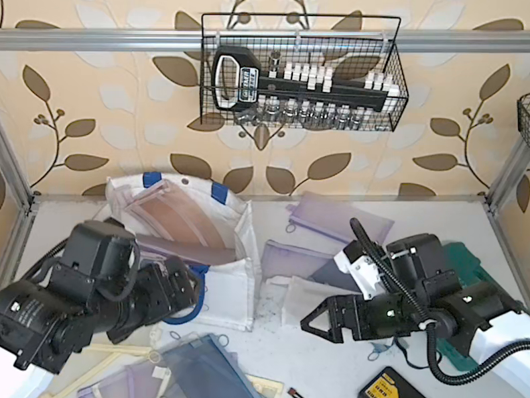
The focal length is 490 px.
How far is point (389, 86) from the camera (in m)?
0.84
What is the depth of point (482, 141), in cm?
113.0
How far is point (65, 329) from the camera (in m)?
0.44
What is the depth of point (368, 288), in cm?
72.0
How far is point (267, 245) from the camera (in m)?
1.14
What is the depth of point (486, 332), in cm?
53.7
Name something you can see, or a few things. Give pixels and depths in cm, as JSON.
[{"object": "pink mesh pouch", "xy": [162, 201], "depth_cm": 96.6}, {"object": "purple mesh pouch", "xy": [279, 258], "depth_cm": 113.5}]
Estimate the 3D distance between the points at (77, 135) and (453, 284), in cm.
86.2
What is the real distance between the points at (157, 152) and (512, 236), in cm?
89.6
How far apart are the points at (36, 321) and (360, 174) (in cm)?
95.0
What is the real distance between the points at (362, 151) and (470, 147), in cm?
25.3
